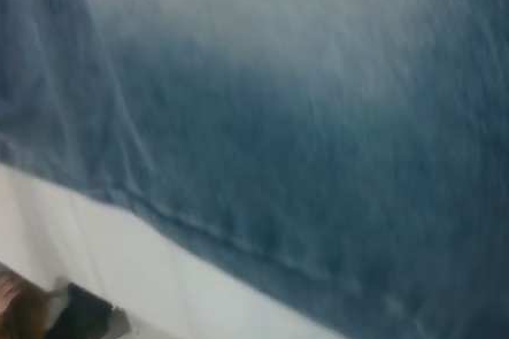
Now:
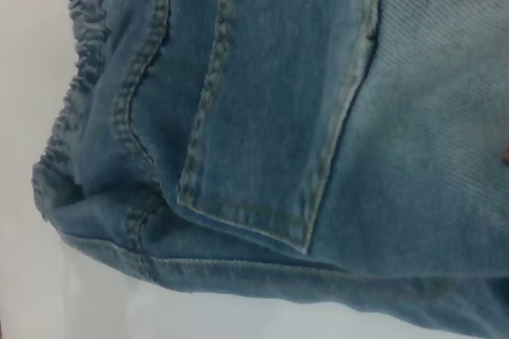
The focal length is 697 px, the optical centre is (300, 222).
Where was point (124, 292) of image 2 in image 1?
out of view
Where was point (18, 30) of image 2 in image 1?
out of view
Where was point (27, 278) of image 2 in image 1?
out of view
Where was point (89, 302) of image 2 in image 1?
out of view
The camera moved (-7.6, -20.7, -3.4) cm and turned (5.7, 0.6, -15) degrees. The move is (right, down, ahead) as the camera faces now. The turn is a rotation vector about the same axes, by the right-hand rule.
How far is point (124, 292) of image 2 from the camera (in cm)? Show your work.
In image 1: out of view, so can't triangulate
Depth: about 46.1 cm
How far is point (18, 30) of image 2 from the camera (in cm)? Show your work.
In image 1: out of view, so can't triangulate
Depth: about 56.3 cm
